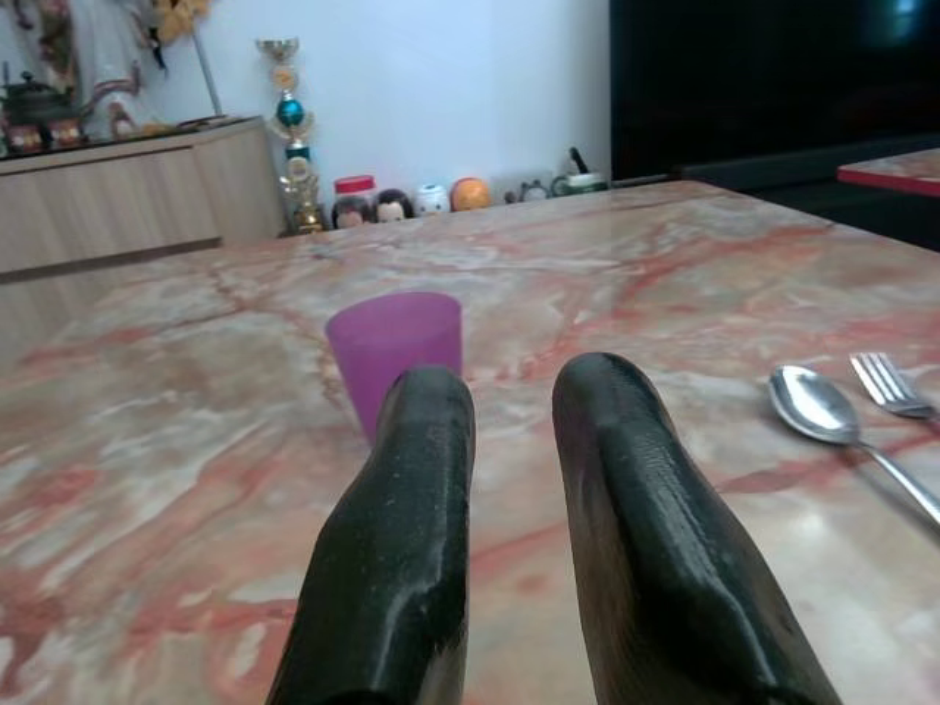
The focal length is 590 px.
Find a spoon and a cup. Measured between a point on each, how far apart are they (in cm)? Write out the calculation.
Spoon: at (823, 410), depth ≈ 31.3 cm
Cup: at (395, 353), depth ≈ 29.3 cm
Offset in the image plane ≈ 22.6 cm
Depth offset = 31.3 - 29.3 = 2.0 cm
Distance = sqrt(offset in the image plane^2 + depth offset^2) = sqrt(22.6^2 + 2.0^2) = 22.7 cm
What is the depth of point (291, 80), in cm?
145.1
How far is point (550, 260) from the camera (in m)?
0.66
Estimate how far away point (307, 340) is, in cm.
53.2
